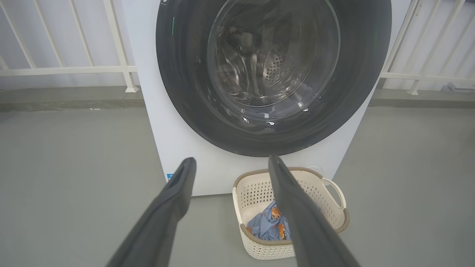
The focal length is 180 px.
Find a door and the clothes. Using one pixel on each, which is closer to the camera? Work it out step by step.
Door: pixel (178, 74), depth ≈ 36.2 cm
Clothes: pixel (269, 224), depth ≈ 48.2 cm
Compare the depths: 36.2 < 48.2
Closer: door
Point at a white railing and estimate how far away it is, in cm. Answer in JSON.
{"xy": [67, 69], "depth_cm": 97.7}
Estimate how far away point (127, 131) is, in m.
0.924
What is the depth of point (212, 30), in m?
0.351
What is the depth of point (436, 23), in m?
1.129
